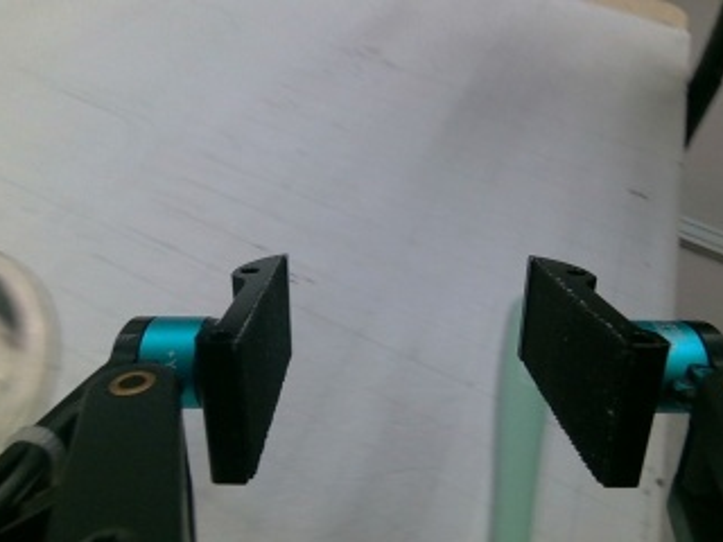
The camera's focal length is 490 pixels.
Prompt: I'd like the distance from the camera to the spot at (360, 111). Measure in m.
Response: 0.297

Prompt: Next, the distance between the spot at (105, 321) and the spot at (665, 312). Measure in m.
Response: 0.244

Prompt: Find which of the spot at (665, 312) and the spot at (457, 68) lies farther from the camera.
Response: spot at (457, 68)

Prompt: Compute the norm of the vector from the spot at (712, 91) to the spot at (708, 441). Measure in m.
Response: 0.379

